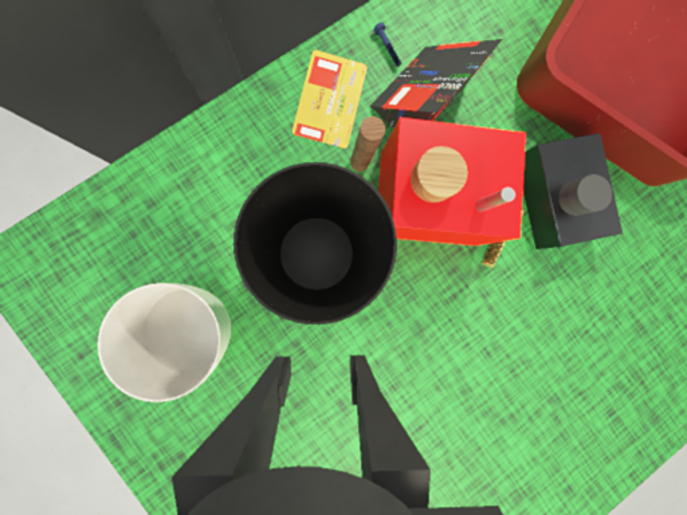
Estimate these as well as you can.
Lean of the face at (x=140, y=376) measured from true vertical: 5°
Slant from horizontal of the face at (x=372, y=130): 1°
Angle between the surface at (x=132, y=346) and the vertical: 8°
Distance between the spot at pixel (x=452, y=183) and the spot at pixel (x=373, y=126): 71 mm
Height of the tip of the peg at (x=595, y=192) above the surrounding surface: 21 mm
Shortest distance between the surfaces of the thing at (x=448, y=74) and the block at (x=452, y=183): 10 mm
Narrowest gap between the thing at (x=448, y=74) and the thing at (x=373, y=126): 39 mm
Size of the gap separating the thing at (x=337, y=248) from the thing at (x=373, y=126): 44 mm
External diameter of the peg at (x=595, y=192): 31 mm
